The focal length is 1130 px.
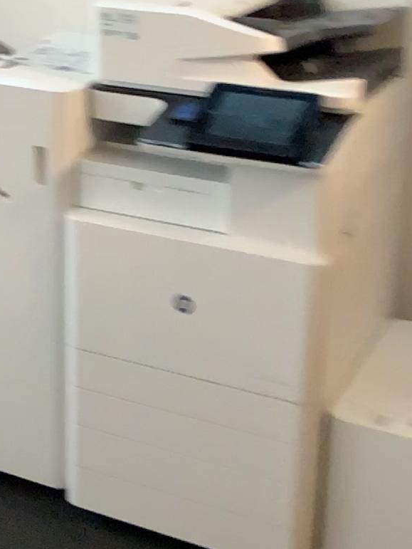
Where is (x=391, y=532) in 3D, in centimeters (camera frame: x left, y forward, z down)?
(-37, 236, 52)

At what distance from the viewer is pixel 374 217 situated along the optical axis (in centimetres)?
226

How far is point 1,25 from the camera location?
315 cm

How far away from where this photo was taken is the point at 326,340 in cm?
221

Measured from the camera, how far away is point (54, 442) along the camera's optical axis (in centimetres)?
267

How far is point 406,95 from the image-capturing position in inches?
93.5

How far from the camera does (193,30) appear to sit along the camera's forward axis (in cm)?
230

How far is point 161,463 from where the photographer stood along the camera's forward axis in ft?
8.23

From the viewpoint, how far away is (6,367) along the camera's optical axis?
2.65m

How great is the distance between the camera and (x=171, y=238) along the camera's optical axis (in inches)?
89.8
